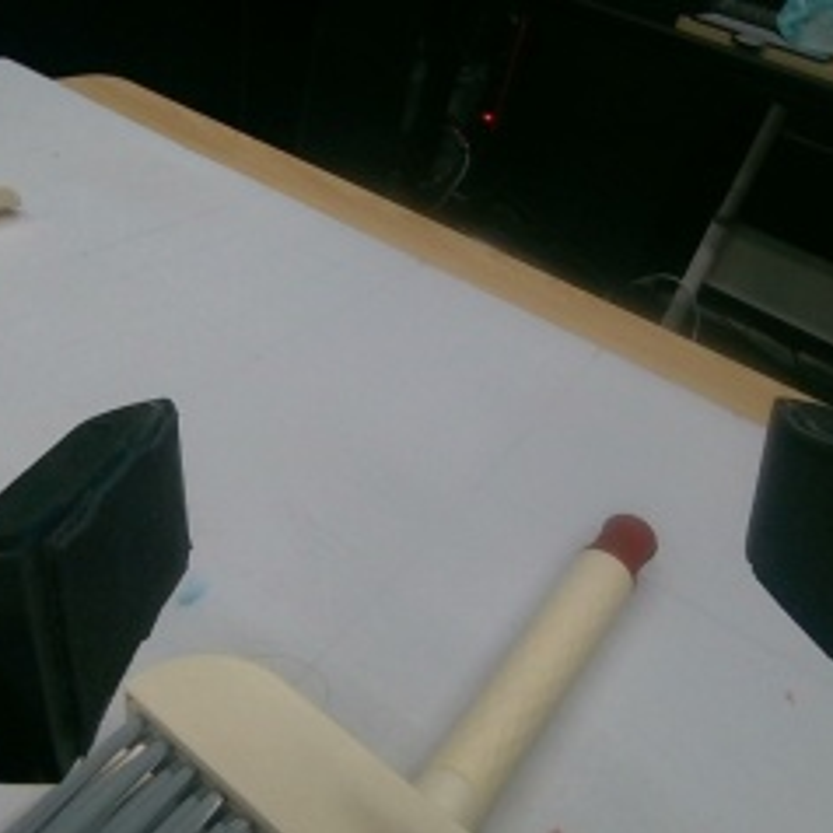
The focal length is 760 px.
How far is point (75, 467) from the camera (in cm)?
7.9
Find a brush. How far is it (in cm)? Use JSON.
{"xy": [225, 764], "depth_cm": 18.4}
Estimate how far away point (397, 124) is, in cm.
153.0
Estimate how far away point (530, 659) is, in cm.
23.6
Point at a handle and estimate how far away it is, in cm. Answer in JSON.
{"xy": [477, 754], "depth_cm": 21.1}
